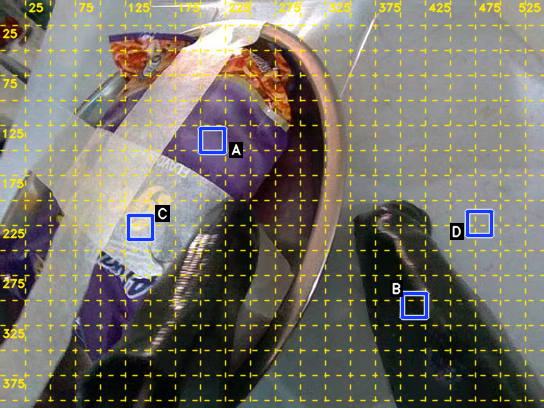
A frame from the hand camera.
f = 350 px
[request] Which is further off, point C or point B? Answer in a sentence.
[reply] Point C, it's more distant.
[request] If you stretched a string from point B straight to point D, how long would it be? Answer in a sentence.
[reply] I get 4.6 cm.
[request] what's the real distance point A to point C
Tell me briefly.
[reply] Straight line: 3.4 cm.
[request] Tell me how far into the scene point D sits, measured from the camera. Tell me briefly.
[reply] Maybe 9.3 cm.
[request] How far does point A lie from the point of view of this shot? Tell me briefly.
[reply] Close to 10.6 cm.
